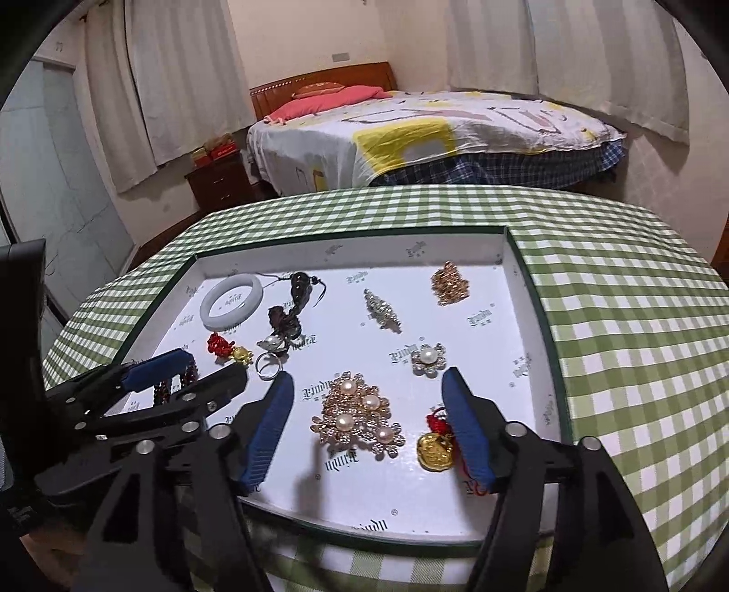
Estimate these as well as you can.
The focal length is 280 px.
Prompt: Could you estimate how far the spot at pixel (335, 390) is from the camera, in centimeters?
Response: 16.4 cm

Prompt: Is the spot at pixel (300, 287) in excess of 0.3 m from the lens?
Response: no

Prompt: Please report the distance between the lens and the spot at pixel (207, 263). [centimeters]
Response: 28.9 cm

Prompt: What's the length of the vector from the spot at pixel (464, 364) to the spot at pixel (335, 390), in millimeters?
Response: 80 mm

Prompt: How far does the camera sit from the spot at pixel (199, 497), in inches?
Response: 1.8 in

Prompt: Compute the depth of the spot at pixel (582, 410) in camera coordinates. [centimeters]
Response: 12.1 cm

